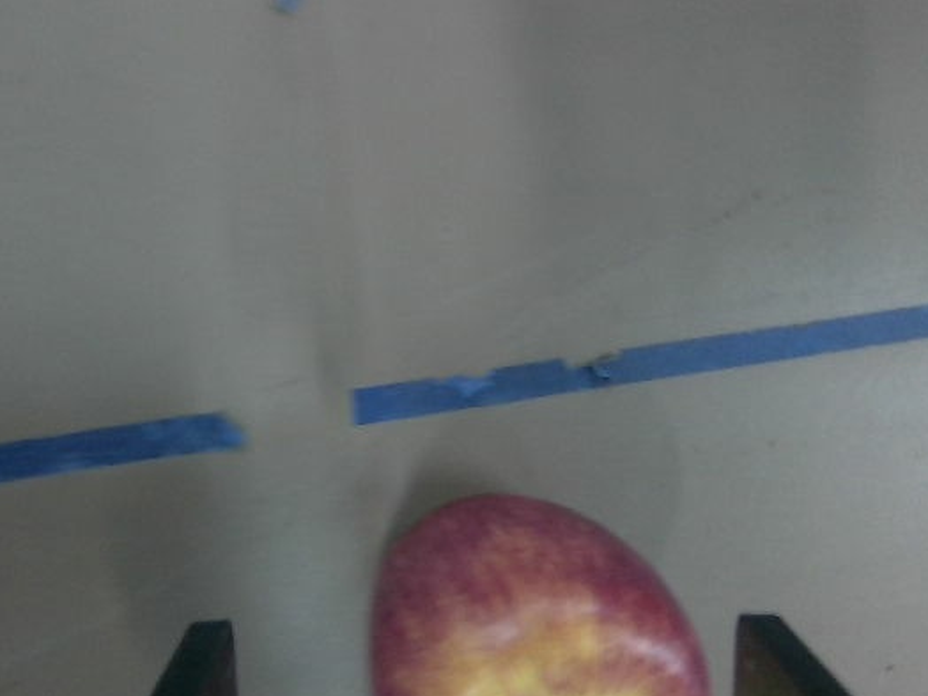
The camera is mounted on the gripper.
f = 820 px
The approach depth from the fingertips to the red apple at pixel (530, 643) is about 0.007 m.
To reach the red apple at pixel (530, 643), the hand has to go right.
